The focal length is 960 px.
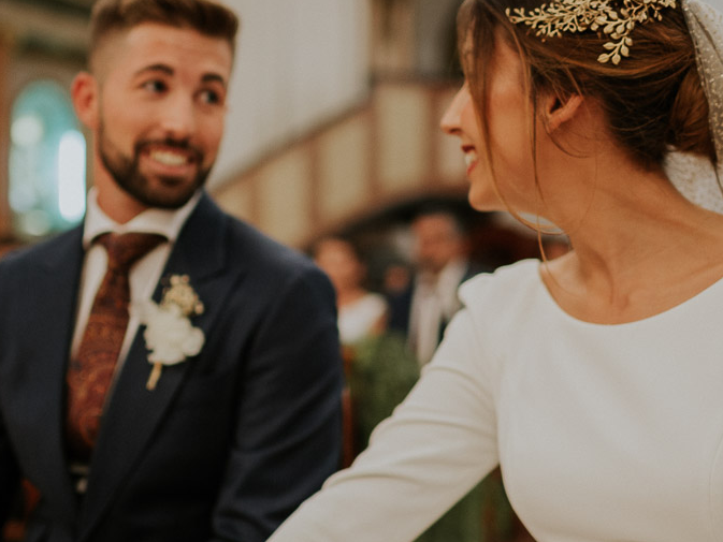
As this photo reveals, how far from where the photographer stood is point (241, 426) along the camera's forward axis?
1725 millimetres

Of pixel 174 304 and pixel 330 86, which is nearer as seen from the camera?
pixel 174 304

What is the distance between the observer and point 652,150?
1.29m

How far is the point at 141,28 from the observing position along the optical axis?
1800mm

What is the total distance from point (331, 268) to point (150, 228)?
424 centimetres

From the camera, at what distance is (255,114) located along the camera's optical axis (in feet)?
33.9

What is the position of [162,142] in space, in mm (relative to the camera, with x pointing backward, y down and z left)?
(-1792, -242, 373)

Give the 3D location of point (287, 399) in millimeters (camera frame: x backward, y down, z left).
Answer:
(-1730, 232, 134)

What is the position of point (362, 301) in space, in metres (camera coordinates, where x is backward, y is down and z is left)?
(-6.25, 0.20, 0.00)

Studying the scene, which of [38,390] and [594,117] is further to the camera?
[38,390]

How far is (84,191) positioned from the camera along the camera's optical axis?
15.9 metres

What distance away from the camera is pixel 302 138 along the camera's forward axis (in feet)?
33.1

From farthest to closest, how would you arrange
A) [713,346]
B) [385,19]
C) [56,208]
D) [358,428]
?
[56,208]
[385,19]
[358,428]
[713,346]

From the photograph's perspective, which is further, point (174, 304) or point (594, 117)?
point (174, 304)

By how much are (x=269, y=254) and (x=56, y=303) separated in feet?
1.40

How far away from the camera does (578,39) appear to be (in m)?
1.24

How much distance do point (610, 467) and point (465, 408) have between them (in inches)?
10.7

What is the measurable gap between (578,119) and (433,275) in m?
5.10

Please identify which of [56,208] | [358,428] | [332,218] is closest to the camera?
[358,428]

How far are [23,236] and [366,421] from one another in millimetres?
11129

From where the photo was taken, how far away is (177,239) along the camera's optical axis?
1.88 metres

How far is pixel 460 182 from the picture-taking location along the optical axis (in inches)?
405

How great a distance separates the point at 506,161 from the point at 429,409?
366mm
